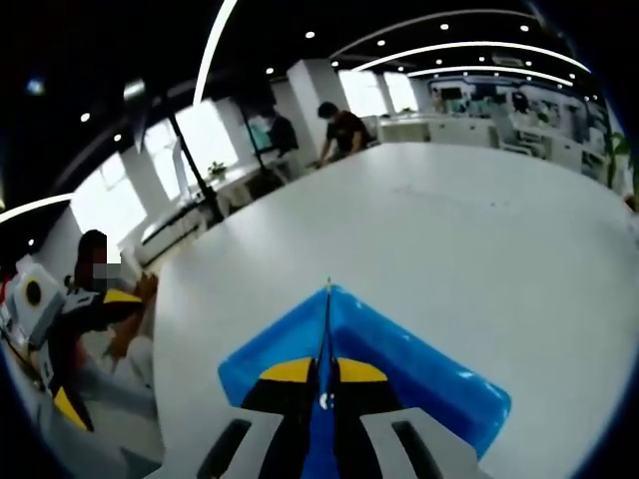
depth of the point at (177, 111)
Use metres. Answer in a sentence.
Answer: It's about 2.41 metres away.
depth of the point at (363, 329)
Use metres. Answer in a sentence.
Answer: It's about 0.16 metres away.
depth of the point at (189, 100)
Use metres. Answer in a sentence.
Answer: It's about 2.42 metres away.
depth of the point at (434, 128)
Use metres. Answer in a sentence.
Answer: It's about 1.82 metres away.
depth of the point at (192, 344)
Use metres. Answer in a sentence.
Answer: It's about 0.24 metres away.
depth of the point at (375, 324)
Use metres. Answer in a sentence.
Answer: It's about 0.14 metres away.
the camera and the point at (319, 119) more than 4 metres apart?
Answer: no
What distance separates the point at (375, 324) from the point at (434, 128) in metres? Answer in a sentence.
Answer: It comes to 2.57 metres.
